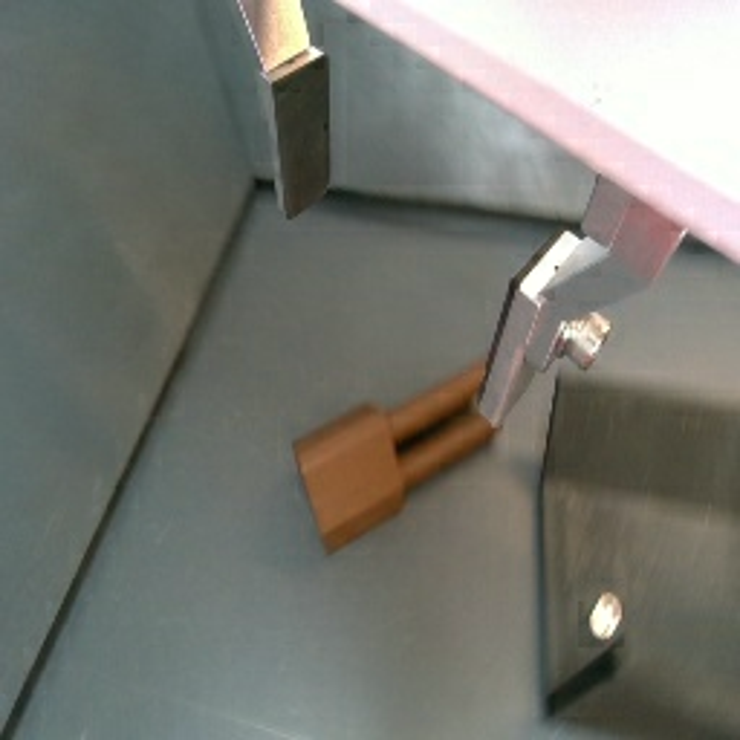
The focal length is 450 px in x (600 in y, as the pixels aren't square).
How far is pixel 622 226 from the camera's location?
9.0 cm

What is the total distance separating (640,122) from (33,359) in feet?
0.793

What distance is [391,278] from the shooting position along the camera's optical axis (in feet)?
0.958

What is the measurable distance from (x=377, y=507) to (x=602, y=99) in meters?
0.161

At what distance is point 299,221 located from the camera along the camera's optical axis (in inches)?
12.68

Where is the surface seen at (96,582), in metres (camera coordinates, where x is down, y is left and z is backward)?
(0.074, 0.124, -0.210)

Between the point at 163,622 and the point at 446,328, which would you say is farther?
the point at 446,328

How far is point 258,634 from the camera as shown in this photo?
0.197m

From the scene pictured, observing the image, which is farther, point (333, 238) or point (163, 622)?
point (333, 238)

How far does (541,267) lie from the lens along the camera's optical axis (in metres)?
0.110

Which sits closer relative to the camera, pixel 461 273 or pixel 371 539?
pixel 371 539

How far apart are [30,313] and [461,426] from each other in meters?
0.211

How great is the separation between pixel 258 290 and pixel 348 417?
0.117m

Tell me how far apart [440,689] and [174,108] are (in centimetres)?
29.5

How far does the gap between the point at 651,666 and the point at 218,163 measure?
1.048ft

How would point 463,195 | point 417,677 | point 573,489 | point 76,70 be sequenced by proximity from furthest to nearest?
1. point 463,195
2. point 76,70
3. point 573,489
4. point 417,677

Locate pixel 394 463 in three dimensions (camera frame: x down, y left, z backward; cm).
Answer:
(3.0, -1.5, -20.2)

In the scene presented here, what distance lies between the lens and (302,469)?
0.192 m

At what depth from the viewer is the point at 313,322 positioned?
0.278m

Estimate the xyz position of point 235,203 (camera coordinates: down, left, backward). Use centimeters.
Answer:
(-8.9, 8.8, -31.6)

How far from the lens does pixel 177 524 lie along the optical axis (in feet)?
0.726

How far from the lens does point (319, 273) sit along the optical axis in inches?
11.69

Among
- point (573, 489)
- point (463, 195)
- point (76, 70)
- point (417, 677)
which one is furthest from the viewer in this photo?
point (463, 195)
